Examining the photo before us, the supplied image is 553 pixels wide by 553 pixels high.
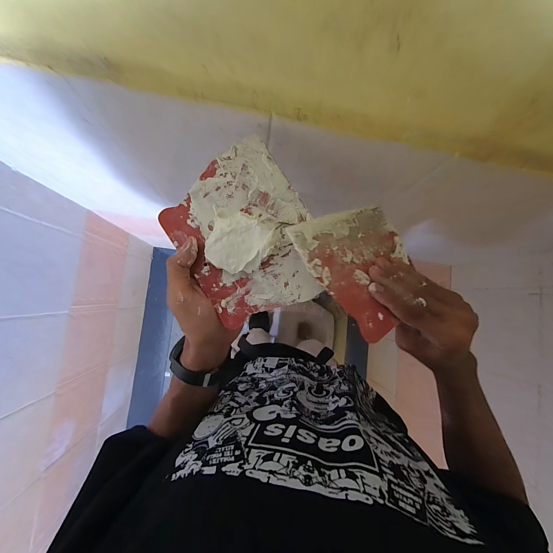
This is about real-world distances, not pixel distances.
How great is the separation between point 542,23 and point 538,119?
0.097 m

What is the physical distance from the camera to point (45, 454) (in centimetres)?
66.7

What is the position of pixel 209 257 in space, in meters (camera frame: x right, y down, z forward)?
(-0.065, -0.019, 0.253)

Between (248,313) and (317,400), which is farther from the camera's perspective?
(317,400)

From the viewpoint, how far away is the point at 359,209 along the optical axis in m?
0.321

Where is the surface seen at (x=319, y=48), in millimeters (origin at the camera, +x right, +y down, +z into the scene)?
(33, -174, 200)

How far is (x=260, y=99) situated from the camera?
0.252 m

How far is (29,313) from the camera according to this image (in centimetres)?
57.9

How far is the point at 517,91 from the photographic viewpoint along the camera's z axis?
0.694ft

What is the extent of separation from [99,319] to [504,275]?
117.6cm

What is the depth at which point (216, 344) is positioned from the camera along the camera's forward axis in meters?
0.272

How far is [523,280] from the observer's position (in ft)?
1.979

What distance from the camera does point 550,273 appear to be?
0.552 metres

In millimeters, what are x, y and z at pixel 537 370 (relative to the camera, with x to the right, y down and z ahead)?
(564, 204, 567)

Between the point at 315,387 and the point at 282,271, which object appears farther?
the point at 315,387

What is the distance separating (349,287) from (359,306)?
21mm

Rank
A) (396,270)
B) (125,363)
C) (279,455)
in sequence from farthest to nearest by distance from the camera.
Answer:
1. (125,363)
2. (396,270)
3. (279,455)

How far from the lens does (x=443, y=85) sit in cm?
21.4

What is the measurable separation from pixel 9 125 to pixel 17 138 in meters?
0.043

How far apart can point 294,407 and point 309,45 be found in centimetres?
35.6

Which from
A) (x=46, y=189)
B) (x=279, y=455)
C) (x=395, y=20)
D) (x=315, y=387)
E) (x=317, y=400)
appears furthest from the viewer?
(x=46, y=189)

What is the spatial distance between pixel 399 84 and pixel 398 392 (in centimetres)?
105.9

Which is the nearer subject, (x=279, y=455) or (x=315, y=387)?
(x=279, y=455)
